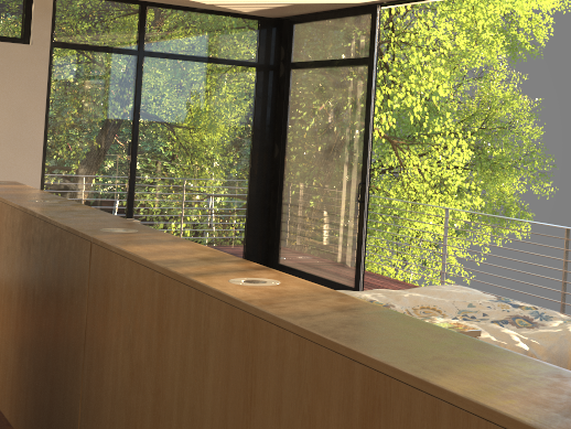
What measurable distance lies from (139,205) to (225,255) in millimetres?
6085

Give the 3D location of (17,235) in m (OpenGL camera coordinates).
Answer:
(-1.22, -0.08, -4.80)

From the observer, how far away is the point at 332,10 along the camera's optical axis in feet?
28.4

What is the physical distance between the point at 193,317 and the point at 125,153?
6590 millimetres

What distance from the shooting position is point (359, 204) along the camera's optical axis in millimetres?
8187

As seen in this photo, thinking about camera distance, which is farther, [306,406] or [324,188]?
[324,188]

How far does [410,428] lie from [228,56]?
7.99 m

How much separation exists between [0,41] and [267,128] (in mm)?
2538

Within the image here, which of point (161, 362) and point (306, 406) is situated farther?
point (161, 362)

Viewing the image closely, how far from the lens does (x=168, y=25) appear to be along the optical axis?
9.20m

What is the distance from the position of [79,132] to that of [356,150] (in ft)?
8.19

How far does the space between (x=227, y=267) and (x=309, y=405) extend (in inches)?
37.8

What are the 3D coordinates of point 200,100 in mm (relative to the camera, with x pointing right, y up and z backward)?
(-796, 1078, -9413)

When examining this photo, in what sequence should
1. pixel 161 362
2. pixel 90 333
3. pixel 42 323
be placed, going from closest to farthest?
pixel 161 362
pixel 90 333
pixel 42 323

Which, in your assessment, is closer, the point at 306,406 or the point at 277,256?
the point at 306,406

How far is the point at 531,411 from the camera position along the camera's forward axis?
1.55 metres

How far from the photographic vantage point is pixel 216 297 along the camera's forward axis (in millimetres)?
2605

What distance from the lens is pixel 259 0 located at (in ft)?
22.3

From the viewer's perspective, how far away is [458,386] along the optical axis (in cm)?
169

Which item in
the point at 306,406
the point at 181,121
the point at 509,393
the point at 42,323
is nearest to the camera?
the point at 509,393

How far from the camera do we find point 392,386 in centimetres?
183

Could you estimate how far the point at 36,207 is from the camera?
4.69 m

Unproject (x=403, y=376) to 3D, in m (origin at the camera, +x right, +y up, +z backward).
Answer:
(0.22, -0.29, -1.79)
